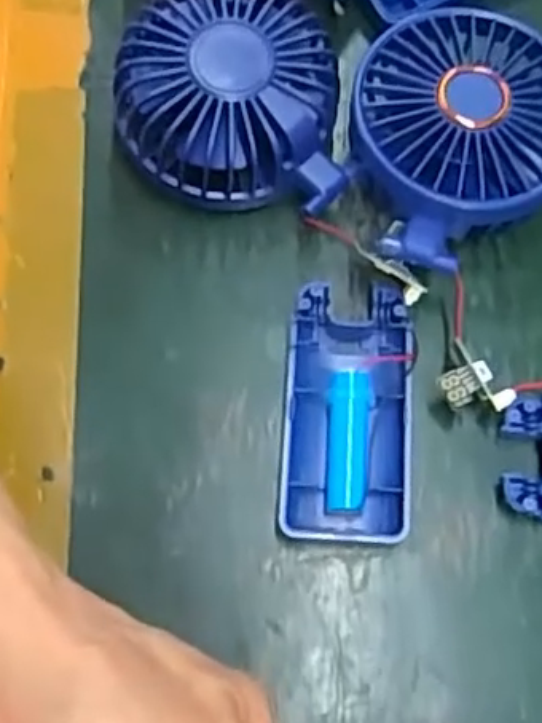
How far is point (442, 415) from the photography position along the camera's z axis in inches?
14.01

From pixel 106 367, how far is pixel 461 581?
0.15m

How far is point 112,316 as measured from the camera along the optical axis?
1.200 ft

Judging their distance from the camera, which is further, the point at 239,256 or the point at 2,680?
the point at 239,256

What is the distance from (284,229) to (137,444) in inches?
4.04

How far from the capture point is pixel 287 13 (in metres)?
0.36

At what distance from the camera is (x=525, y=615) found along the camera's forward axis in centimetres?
32.9

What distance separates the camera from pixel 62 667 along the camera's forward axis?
230 mm

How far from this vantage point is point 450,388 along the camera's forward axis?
337mm

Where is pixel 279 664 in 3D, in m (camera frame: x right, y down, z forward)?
(0.003, 0.102, 0.327)

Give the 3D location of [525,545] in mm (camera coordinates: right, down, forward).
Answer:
(91, 65, 338)

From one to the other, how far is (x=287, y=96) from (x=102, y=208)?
0.09 m

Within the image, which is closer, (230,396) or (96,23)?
(230,396)

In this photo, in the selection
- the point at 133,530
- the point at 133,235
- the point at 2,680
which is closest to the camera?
the point at 2,680

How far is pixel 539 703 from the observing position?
32.1 cm

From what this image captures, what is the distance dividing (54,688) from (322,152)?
0.22 m

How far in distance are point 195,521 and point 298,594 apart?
4.5 cm

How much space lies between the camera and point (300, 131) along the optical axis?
35.3 centimetres

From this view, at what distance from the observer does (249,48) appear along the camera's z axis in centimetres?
34.8

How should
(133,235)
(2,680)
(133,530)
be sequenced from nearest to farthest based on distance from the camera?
(2,680) < (133,530) < (133,235)

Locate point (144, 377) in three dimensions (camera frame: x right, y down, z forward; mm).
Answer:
(-47, 6, 356)

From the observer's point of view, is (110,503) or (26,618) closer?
(26,618)
